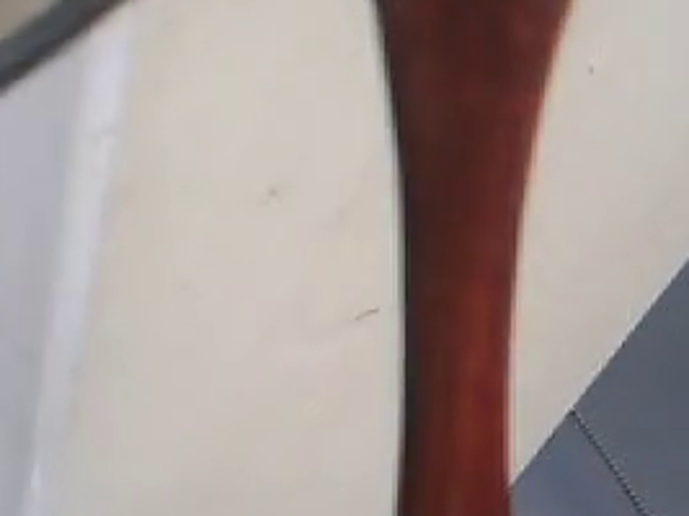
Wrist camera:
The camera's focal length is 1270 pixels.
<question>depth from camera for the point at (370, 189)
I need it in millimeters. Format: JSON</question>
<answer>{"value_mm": 282}</answer>
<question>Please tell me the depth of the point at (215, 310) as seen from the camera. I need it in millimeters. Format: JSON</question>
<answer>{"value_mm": 285}</answer>
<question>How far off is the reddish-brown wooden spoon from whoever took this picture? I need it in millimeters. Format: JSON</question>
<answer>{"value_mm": 91}</answer>
